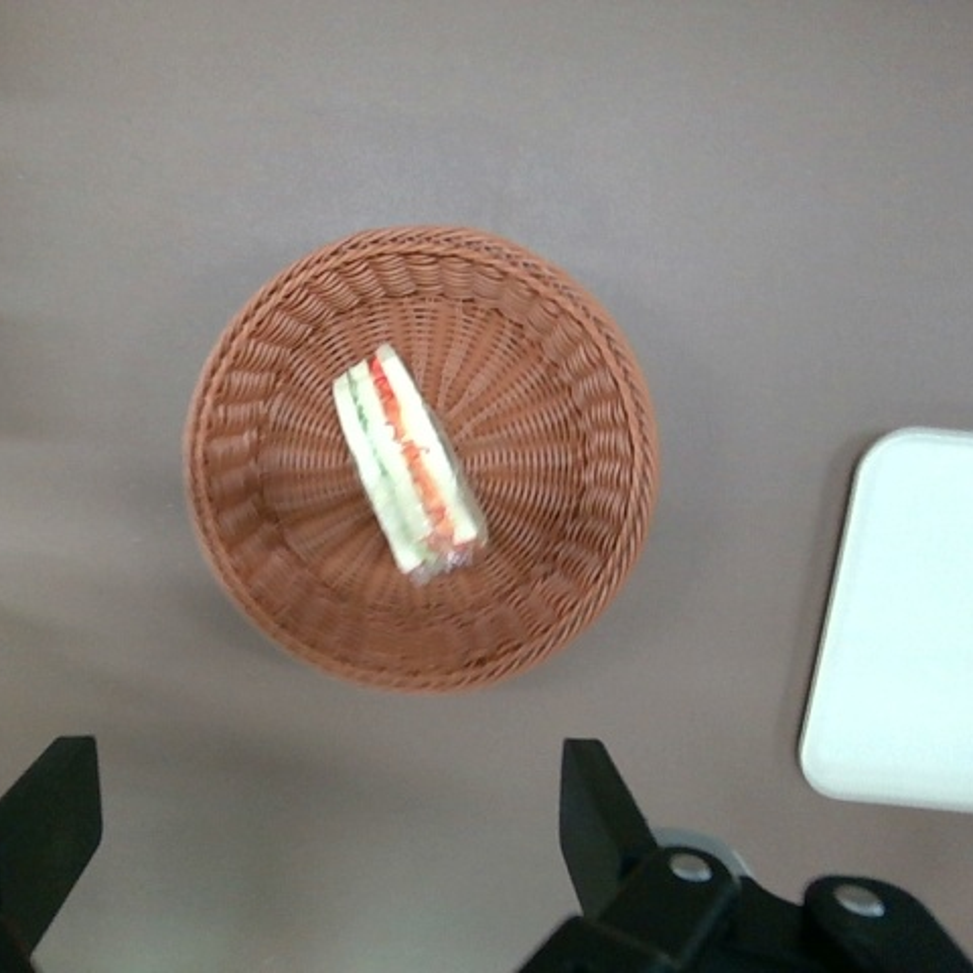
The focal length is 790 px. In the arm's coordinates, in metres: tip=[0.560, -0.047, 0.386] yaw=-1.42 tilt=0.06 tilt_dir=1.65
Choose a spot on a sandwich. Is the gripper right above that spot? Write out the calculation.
Sandwich: pixel (406, 463)
Spot straight below the gripper: (399, 512)
Error right in the picture ≈ 0.003 m
Error up in the picture ≈ 0.025 m
Picture right, in the arm's axes = (cos(yaw), sin(yaw)) = (cos(-1.42), sin(-1.42)) = (0.150, -0.989)
Picture up, in the arm's axes = (-sin(yaw), cos(yaw)) = (0.989, 0.150)
Move = error right × picture right + error up × picture up = 0.003 × (0.150, -0.989) + 0.025 × (0.989, 0.150) = (0.025, 0.001) m
Goal = tip + move = (0.560, -0.047) + (0.025, 0.001) = (0.585, -0.046) m
Distance to move = √(0.025² + 0.001²) = 0.025 m
Lined up (within 0.02 m)? 0.025 ≥ 0.02, so no
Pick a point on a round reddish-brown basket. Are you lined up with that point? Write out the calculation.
Round reddish-brown basket: pixel (250, 548)
Spot straight below the gripper: (399, 512)
Error right in the picture ≈ -0.105 m
Error up in the picture ≈ -0.040 m
Picture right, in the arm's axes = (cos(yaw), sin(yaw)) = (cos(-1.42), sin(-1.42)) = (0.150, -0.989)
Picture up, in the arm's axes = (-sin(yaw), cos(yaw)) = (0.989, 0.150)
Move = error right × picture right + error up × picture up = -0.105 × (0.150, -0.989) + (-0.040) × (0.989, 0.150) = (-0.055, 0.098) m
Goal = tip + move = (0.560, -0.047) + (-0.055, 0.098) = (0.505, 0.051) m
Distance to move = √((-0.055)² + 0.098²) = 0.112 m
Lined up (within 0.02 m)? 0.112 ≥ 0.02, so no
